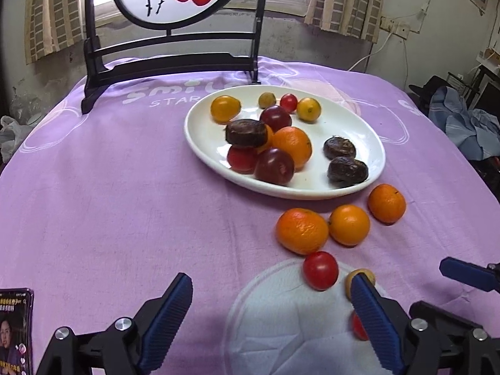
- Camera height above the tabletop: 17.6 cm.
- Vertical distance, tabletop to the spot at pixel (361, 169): 4.1 cm.
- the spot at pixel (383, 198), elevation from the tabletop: 2.4 cm.
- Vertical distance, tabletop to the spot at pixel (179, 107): 0.0 cm.
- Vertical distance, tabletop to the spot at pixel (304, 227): 3.1 cm.
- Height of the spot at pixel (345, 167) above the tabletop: 3.9 cm.
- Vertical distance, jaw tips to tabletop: 5.2 cm.
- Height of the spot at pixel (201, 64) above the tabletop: 3.2 cm.
